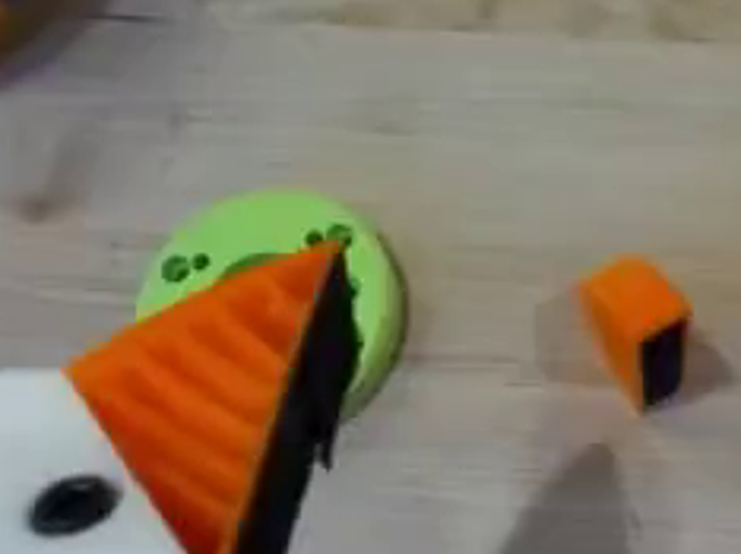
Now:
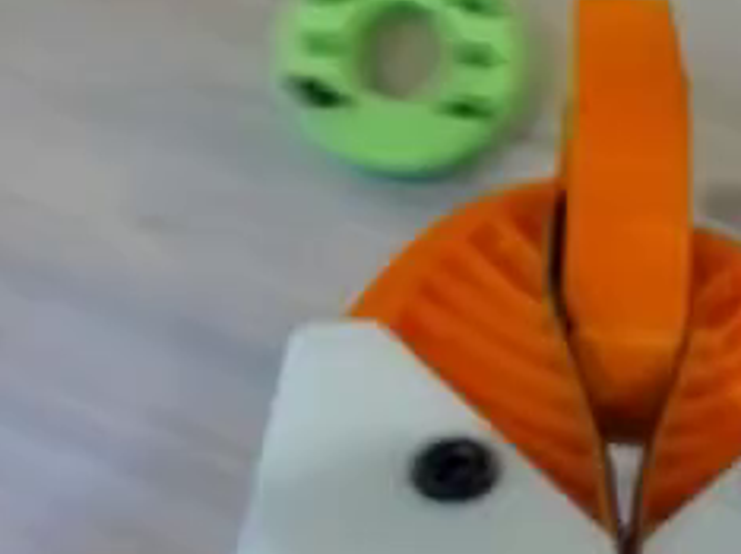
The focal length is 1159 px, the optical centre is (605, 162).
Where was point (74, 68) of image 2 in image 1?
out of view
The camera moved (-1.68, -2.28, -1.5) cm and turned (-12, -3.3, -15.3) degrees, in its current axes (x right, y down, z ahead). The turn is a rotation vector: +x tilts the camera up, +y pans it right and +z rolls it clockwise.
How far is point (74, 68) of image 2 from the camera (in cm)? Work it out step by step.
Match in image 1: out of view, so can't triangulate
Depth ≈ 44.0 cm
